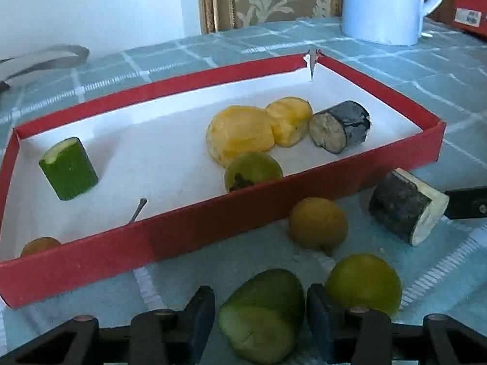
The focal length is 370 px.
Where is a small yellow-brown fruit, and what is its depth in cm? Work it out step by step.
Position in the image: (316, 220)
Endpoints: (289, 216), (347, 232)
Span in pixels = √((347 - 289)² + (232 - 216)²) = 60 px
True span ≈ 3.2 cm
Distance = focal length · true span / span in pixels = 370 · 3.2 / 60 = 19.7 cm
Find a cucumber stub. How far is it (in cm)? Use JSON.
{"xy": [67, 168], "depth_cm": 21.9}
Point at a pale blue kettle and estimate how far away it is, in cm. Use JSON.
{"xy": [384, 8], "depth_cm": 53.3}
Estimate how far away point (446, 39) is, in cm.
63.8
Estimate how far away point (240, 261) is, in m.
0.190
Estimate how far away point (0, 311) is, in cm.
15.9
